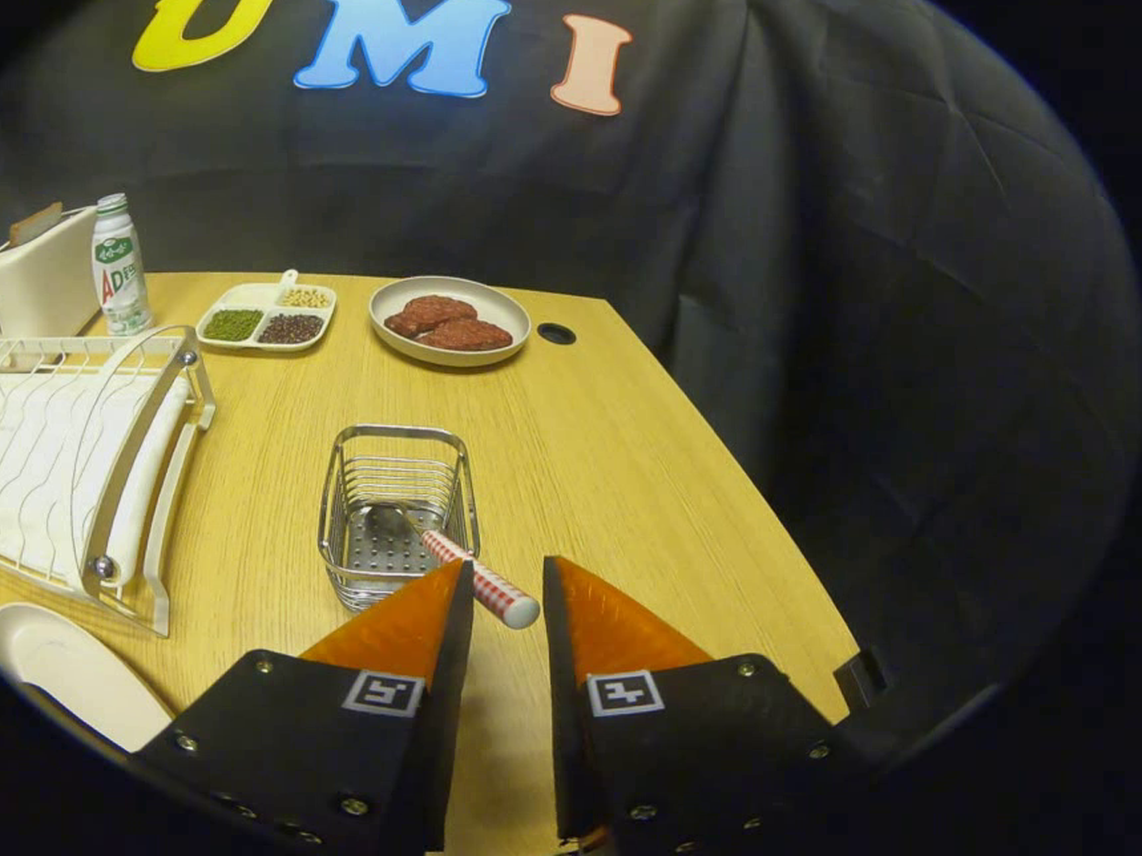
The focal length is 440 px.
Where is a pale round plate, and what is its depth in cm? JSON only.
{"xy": [499, 309], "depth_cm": 55.5}
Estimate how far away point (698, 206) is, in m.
0.850
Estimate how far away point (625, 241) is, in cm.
87.5
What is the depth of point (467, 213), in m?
0.746
